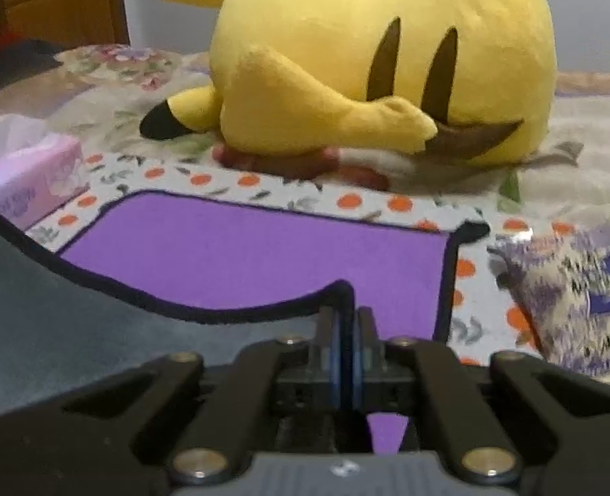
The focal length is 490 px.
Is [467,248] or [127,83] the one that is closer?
[467,248]

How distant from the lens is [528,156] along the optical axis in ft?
1.563

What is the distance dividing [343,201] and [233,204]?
93 millimetres

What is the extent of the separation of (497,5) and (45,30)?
5.353 ft

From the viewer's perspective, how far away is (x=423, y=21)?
0.417 metres

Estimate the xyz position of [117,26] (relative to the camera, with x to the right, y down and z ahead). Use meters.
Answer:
(-0.782, -0.880, 1.753)

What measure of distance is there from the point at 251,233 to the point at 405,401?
0.296 metres

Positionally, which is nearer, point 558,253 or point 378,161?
point 558,253

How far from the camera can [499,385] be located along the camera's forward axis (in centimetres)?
8.0

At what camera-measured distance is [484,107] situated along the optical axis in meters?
0.417

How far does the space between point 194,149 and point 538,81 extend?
0.388 meters

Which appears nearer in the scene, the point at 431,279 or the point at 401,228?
the point at 431,279

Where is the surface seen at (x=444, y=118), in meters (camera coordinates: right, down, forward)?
(0.130, -0.121, 0.436)

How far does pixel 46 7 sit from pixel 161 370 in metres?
1.818

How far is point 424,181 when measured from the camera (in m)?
0.490

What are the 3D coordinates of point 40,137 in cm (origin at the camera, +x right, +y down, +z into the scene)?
(-26.4, -10.2, 42.7)

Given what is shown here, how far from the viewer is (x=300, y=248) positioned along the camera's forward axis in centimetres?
35.7

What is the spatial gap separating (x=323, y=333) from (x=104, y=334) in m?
0.120

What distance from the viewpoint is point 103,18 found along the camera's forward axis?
167.6 centimetres

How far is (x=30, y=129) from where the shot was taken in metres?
0.414

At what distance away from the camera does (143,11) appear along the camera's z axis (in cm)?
177.5

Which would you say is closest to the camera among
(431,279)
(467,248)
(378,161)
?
(431,279)

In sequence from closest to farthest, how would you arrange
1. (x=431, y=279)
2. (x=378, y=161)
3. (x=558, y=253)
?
1. (x=558, y=253)
2. (x=431, y=279)
3. (x=378, y=161)
